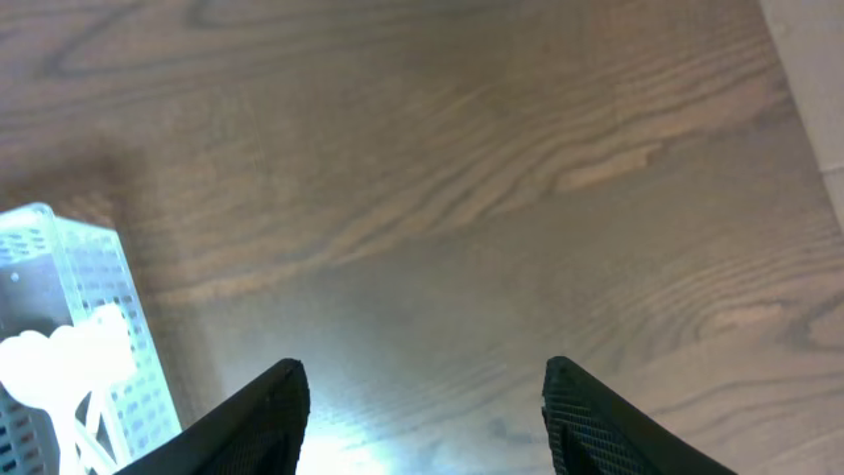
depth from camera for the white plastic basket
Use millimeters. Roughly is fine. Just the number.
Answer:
370
